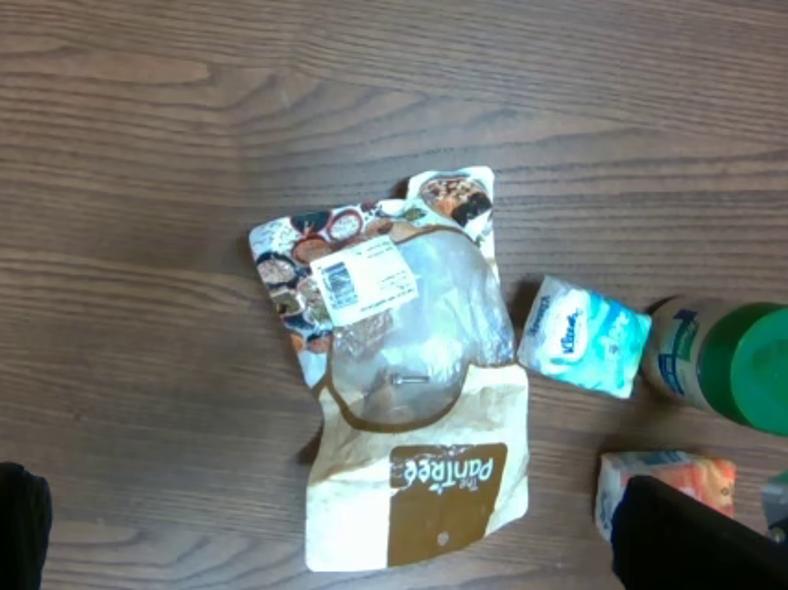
The approach-axis offset between the TCP and the bottle is 17.7 centimetres.
The left/right gap between the gripper fingers and the small barcode measures 0.9 centimetres to the right.
Along the gripper's pointing direction, the small barcode lies ahead of the fingertips by 21.1 centimetres.
